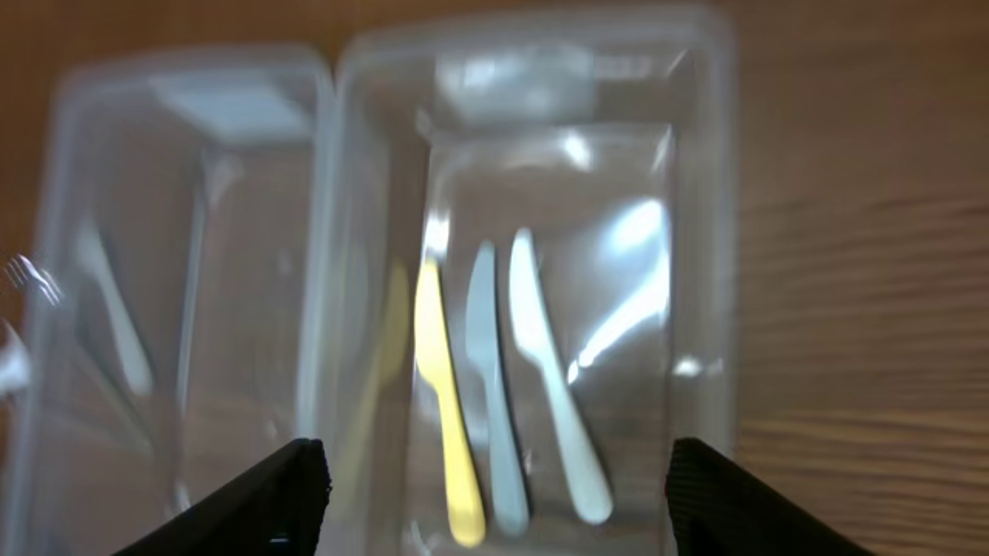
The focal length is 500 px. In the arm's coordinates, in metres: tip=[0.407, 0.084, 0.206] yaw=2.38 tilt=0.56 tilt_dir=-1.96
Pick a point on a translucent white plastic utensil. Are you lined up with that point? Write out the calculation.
Translucent white plastic utensil: pixel (530, 322)
Where the gripper would land: (573, 364)
Gap right in the image ≈ -0.026 m
Gap up in the image ≈ 0.025 m
Image right, in the arm's axes = (cos(yaw), sin(yaw)) = (cos(2.38), sin(2.38)) = (-0.724, 0.690)
Image up, in the arm's axes = (-sin(yaw), cos(yaw)) = (-0.690, -0.724)
Move = gap right × image right + gap up × image up = -0.026 × (-0.724, 0.690) + 0.025 × (-0.690, -0.724) = (0.002, -0.036) m
Goal = tip + move = (0.407, 0.084) + (0.002, -0.036) = (0.409, 0.048) m
Distance to move = √(0.002² + (-0.036)²) = 0.036 m
Lined up (within 0.02 m)? 0.036 ≥ 0.02, so no
